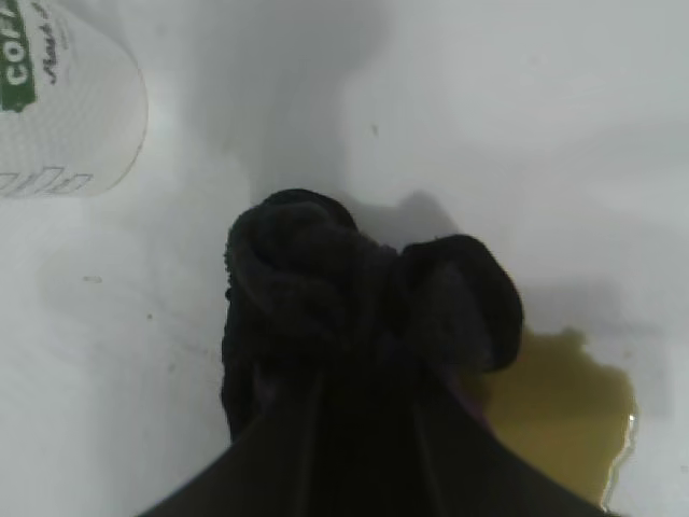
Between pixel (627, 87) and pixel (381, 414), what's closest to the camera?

pixel (381, 414)

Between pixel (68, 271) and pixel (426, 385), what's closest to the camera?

pixel (426, 385)

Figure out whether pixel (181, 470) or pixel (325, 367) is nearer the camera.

pixel (325, 367)

